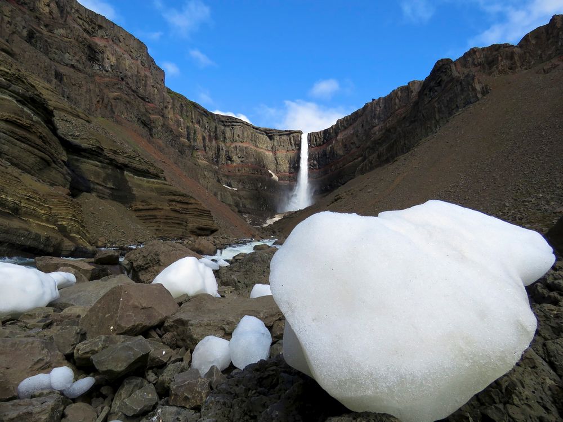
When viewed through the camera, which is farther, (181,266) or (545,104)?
(545,104)

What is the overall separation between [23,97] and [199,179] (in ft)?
86.1

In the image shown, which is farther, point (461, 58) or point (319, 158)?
point (319, 158)

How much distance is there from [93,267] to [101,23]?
40128 mm

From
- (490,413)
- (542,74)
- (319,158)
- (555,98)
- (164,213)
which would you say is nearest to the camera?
(490,413)

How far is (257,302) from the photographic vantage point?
3.94m

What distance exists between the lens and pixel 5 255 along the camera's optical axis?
679cm

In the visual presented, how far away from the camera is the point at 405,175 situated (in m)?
28.4

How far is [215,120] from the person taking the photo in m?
56.8

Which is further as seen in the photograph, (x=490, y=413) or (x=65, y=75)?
(x=65, y=75)

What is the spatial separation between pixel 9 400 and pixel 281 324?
7.77ft

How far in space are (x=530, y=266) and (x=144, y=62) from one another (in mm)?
46099

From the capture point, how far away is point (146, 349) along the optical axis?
2.55 metres

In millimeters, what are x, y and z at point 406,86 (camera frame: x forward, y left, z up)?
(44094, -18845, 18676)

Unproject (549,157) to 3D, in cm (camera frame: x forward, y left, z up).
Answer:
(1705, -1560, 309)

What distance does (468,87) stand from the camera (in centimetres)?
3073

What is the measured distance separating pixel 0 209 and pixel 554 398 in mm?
9691

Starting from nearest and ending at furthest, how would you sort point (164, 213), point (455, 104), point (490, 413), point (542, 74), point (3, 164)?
point (490, 413) → point (3, 164) → point (164, 213) → point (542, 74) → point (455, 104)

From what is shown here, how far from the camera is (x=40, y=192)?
8.94 m

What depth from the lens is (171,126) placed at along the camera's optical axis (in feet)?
140

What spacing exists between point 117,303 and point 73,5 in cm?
4148

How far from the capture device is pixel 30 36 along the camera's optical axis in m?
22.7

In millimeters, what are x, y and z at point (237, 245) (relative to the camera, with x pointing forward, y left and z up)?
(20219, 3049, -2350)
